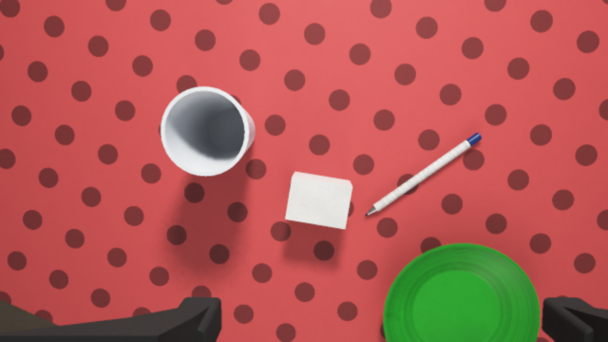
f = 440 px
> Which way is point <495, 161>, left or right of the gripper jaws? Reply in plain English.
The side of the gripper that point <495, 161> is on is the right.
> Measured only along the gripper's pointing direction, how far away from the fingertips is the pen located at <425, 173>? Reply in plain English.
In the pointing direction, the distance still to close between the jaws and the pen located at <425, 173> is 31 centimeters.
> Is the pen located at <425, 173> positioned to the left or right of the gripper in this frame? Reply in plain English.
In the photo, the pen located at <425, 173> is found to the right of the gripper.
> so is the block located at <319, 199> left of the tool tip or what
yep
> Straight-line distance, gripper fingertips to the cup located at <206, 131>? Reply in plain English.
The distance from the fingertips to the cup located at <206, 131> is 34 centimeters.
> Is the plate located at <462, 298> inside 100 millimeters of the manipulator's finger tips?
nope
